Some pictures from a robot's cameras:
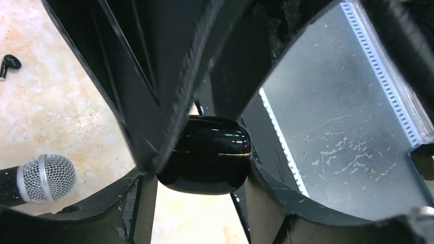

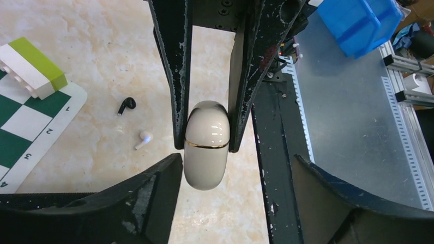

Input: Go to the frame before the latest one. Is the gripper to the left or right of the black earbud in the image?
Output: Right.
